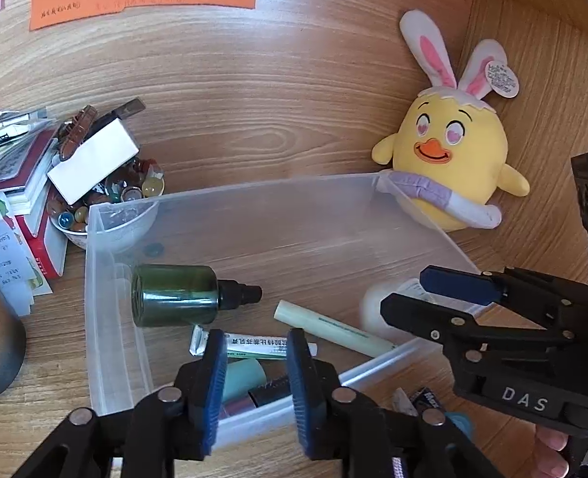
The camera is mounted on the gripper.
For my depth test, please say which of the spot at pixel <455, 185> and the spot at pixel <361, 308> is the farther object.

The spot at pixel <455, 185>

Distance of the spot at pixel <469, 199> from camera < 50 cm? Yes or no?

Yes

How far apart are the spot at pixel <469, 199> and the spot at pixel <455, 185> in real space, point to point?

2.3 cm

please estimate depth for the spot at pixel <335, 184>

26.1 cm

